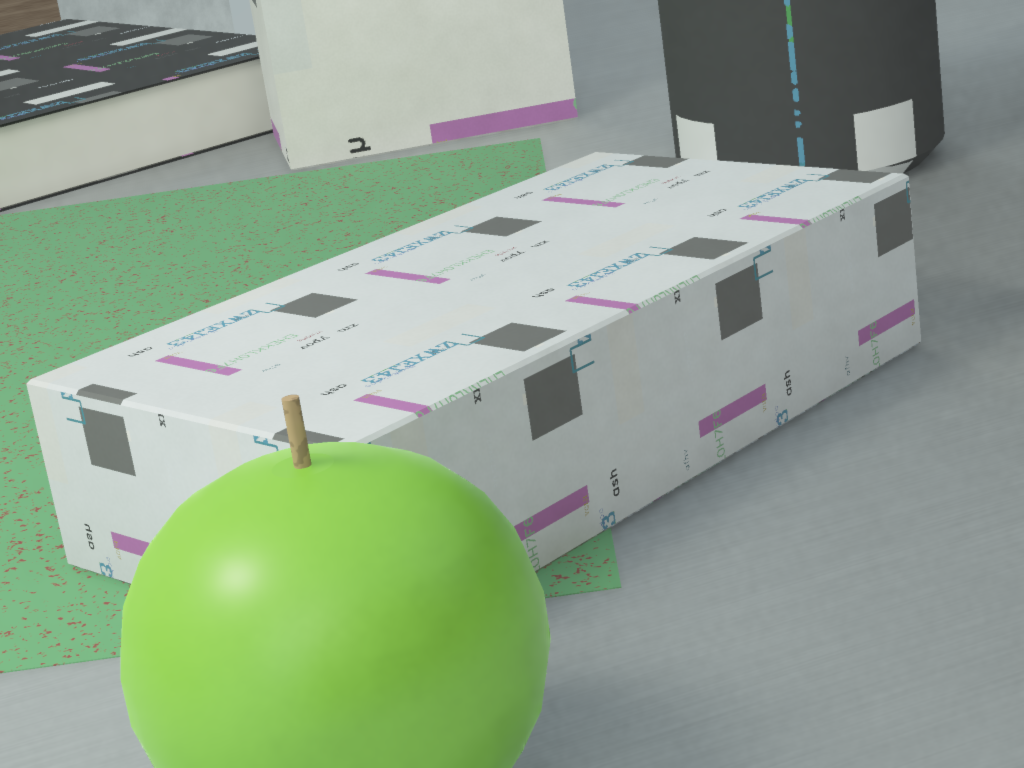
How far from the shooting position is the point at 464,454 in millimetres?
357

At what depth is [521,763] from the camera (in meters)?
0.312

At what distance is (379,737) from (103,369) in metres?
0.152

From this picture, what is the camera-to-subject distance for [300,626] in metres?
0.265

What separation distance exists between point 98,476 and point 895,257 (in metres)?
0.180

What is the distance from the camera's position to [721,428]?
1.350 ft

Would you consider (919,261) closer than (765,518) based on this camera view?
No

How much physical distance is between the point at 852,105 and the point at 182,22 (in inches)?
214.73

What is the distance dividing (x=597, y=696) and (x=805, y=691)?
33mm

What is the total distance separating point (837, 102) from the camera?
0.582 metres

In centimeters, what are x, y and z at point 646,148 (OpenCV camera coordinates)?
(4.5, -7.8, 68.0)

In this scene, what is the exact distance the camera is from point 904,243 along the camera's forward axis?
45.2 cm

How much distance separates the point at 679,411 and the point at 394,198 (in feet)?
0.916

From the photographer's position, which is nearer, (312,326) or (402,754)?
(402,754)

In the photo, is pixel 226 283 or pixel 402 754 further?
pixel 226 283

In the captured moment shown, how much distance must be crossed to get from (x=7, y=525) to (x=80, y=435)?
0.057m

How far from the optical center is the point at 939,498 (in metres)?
0.383

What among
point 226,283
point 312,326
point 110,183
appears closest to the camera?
point 312,326

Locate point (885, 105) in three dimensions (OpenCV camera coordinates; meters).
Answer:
(0.107, -0.080, 0.587)

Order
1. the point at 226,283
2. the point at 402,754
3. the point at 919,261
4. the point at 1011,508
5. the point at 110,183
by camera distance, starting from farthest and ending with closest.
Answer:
the point at 110,183
the point at 226,283
the point at 919,261
the point at 1011,508
the point at 402,754

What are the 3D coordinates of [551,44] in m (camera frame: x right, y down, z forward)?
(0.014, -0.121, 0.727)

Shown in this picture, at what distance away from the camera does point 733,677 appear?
0.329 metres

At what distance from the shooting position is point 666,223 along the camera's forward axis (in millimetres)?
438
